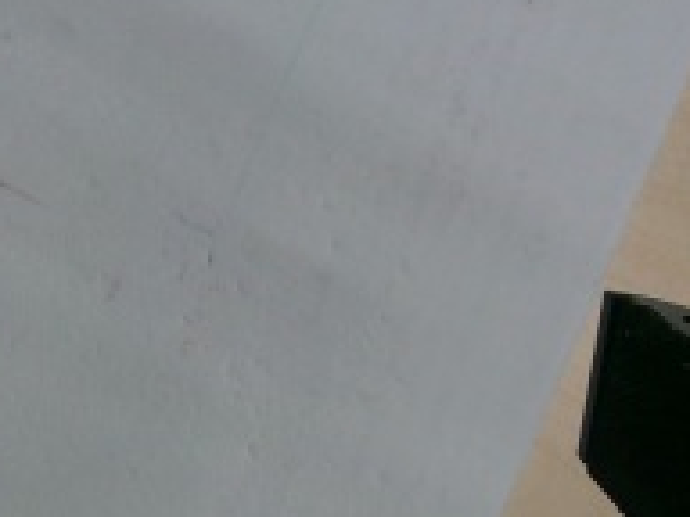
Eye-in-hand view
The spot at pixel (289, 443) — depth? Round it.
0.24 metres
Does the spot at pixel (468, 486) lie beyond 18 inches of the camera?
no
